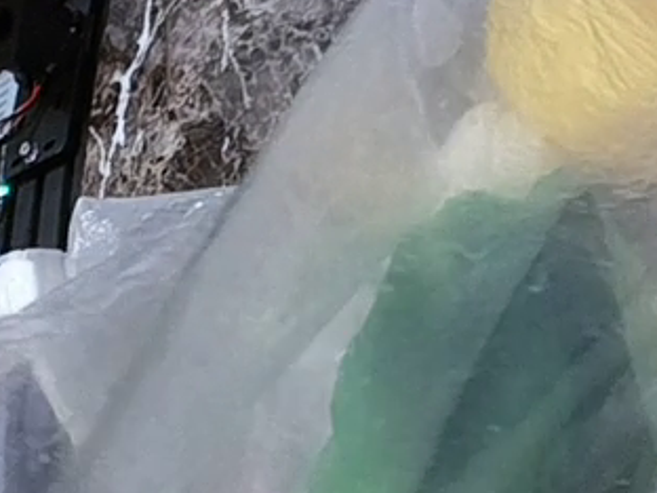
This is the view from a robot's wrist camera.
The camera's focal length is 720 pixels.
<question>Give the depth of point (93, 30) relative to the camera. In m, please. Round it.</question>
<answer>0.49 meters</answer>
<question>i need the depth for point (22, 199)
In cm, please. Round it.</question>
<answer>46 centimeters</answer>
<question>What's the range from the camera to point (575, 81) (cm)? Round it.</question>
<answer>22 centimeters</answer>
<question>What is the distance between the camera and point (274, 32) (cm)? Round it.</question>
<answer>39 centimeters</answer>
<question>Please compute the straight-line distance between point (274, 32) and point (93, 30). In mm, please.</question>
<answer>178 millimeters</answer>
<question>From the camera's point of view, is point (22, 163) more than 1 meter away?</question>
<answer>no</answer>
